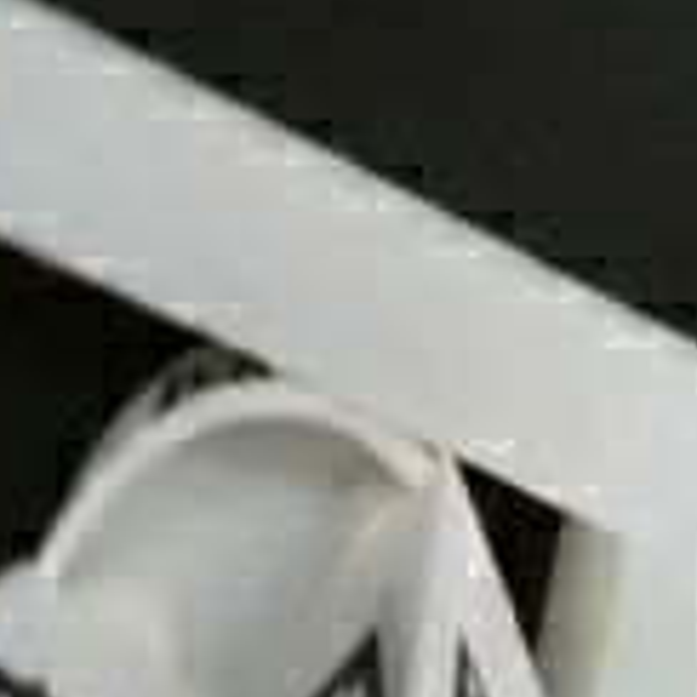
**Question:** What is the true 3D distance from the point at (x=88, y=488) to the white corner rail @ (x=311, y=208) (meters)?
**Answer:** ~0.047 meters.

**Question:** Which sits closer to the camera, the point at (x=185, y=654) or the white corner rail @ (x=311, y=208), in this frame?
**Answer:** The white corner rail @ (x=311, y=208).

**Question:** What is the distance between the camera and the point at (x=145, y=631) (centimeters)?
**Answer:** ~17.3 centimeters.

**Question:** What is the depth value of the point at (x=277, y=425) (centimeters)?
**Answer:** ~17.0 centimeters.

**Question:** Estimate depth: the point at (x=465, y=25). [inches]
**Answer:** ~6.9 inches.

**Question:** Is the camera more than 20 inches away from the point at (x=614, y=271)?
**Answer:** No.

